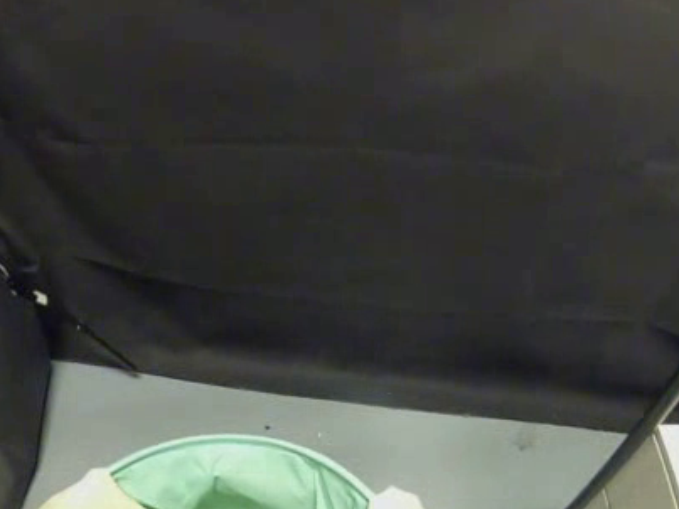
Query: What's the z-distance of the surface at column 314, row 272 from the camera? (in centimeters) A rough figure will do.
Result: Estimated at 93 cm.
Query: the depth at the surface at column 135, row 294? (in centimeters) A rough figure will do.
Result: It's 99 cm away.
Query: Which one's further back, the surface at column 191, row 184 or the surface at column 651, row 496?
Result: The surface at column 191, row 184 is farther.
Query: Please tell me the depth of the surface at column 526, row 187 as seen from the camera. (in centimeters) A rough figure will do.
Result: The depth is 80 cm.
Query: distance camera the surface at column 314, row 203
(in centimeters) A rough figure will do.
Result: Its depth is about 85 cm.
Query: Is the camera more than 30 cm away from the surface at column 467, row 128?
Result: Yes.
